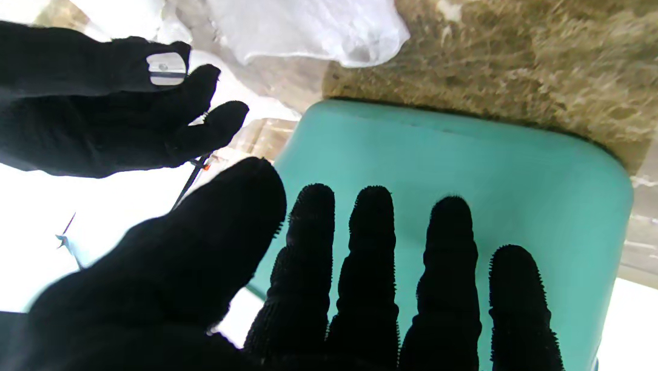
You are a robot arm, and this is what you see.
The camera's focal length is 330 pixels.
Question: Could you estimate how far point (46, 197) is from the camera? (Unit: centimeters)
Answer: approximately 236.6 centimeters

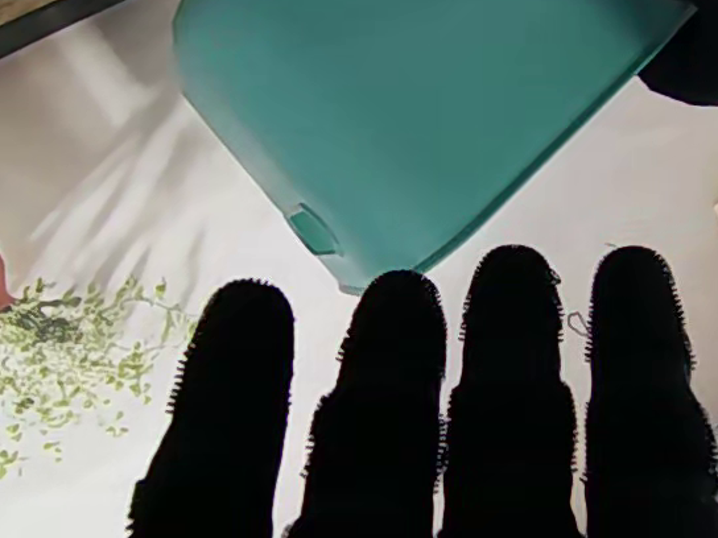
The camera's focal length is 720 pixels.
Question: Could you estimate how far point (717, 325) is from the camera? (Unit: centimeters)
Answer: approximately 72.4 centimeters

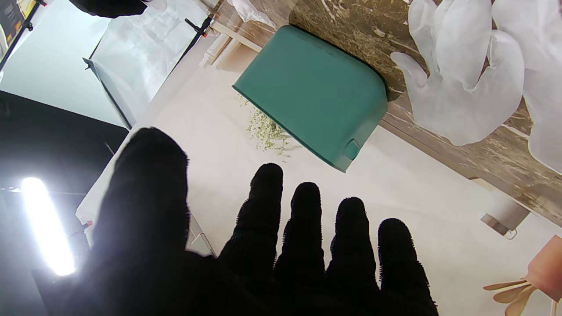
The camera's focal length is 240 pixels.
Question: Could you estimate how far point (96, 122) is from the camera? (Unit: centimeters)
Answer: approximately 310.5 centimeters

